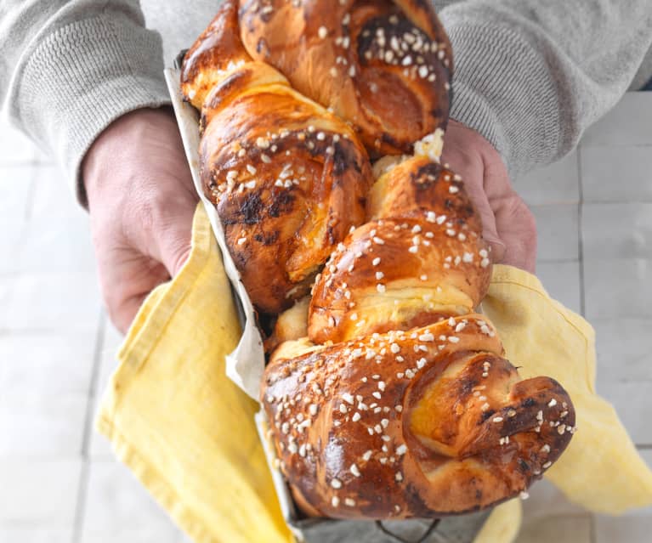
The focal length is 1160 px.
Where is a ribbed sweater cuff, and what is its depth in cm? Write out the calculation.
Location: (89, 84)
Edges: (36, 138), (142, 28)
Span in the image = sqrt((142 - 36)^2 + (138 - 28)^2) = 153 px
Real span ≈ 8.5 cm
Distance from the camera = focal length * real span / span in the image = 1160 * 8.5 / 153 = 64.4 cm
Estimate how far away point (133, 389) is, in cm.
53.6
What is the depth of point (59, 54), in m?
0.647
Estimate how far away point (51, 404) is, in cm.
84.0
